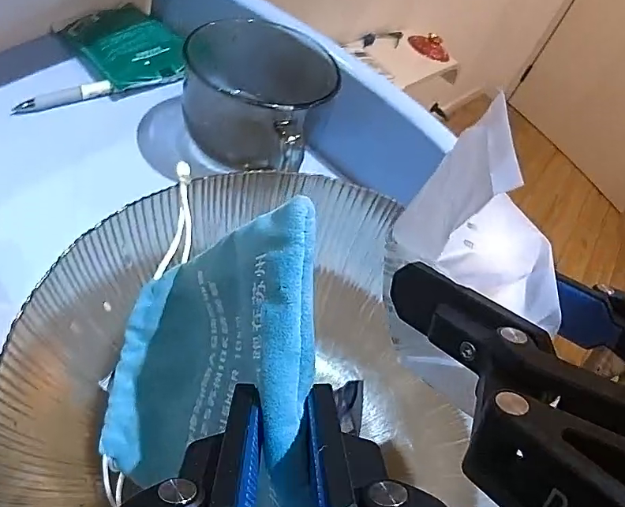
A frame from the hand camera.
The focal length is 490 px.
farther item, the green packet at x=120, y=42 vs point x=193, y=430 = green packet at x=120, y=42
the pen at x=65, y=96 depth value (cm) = 32.7
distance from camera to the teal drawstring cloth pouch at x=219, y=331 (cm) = 14.1
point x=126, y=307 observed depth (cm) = 22.1
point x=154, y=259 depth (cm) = 23.1
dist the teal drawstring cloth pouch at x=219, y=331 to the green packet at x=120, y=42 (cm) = 34.0
